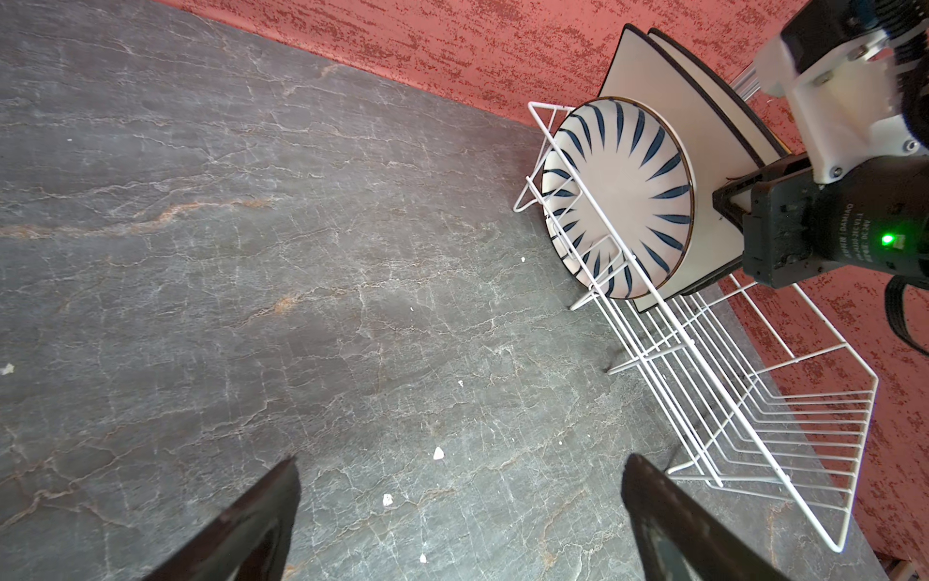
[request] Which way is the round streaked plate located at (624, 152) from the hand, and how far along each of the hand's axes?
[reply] 16.6 centimeters right, 5.5 centimeters up and 28.3 centimeters forward, relative to the hand.
